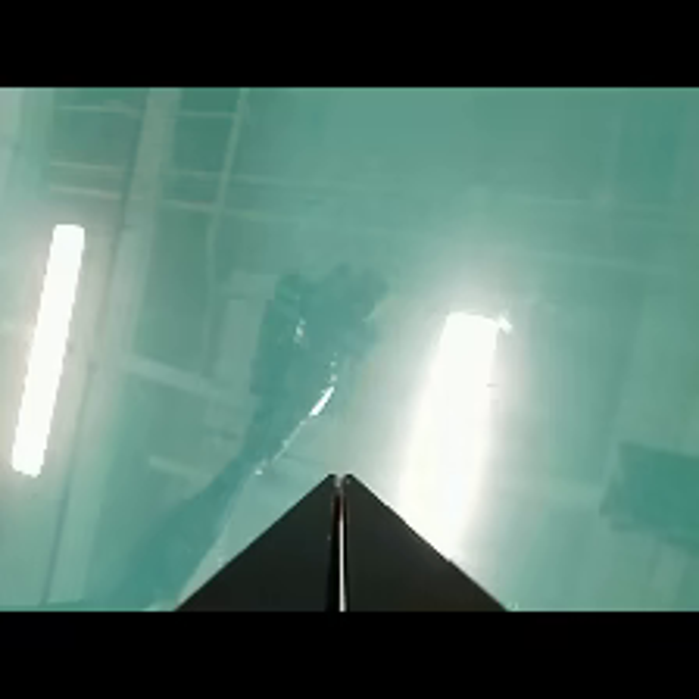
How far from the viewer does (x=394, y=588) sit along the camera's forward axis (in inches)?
4.30

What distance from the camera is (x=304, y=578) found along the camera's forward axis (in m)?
0.114

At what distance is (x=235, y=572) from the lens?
0.116 m

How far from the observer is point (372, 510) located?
0.142 m

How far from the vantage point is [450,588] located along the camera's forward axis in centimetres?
10.9

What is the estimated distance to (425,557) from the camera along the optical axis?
120 mm
